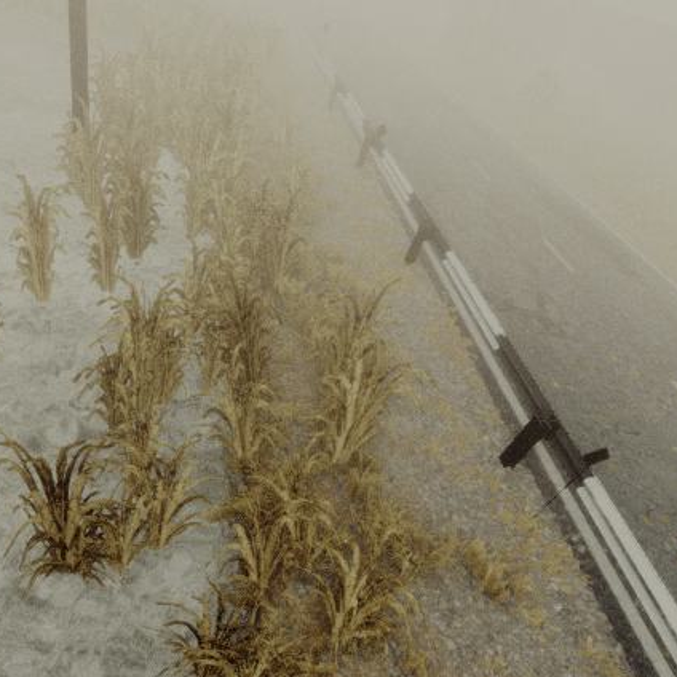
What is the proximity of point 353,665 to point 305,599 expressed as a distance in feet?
2.26

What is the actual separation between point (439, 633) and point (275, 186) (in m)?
9.27

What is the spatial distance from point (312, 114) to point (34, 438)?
48.9ft

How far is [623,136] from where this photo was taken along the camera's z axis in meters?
30.2

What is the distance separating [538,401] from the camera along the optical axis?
694 centimetres

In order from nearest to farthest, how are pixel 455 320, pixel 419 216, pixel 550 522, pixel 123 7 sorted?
pixel 550 522 → pixel 455 320 → pixel 419 216 → pixel 123 7

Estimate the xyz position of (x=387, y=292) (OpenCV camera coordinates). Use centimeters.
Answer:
(84, -80, 964)

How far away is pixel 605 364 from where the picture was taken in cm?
947

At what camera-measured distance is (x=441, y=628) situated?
4889mm

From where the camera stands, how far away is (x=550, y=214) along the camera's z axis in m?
15.4

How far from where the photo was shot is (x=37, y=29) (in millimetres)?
16641

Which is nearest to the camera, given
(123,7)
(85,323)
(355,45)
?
(85,323)

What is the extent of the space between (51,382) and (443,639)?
5.25 meters

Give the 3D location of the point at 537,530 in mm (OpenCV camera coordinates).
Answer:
(2272, 2257, 6079)

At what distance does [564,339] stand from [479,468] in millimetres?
4129

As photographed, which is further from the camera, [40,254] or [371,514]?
[40,254]

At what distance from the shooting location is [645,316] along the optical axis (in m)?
11.7

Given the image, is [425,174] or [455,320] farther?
[425,174]

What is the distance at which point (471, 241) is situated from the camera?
12179mm

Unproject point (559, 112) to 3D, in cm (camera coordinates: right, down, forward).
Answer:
(1164, -1199, 2974)

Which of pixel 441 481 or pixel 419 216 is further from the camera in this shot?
pixel 419 216

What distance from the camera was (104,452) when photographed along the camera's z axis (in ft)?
18.0
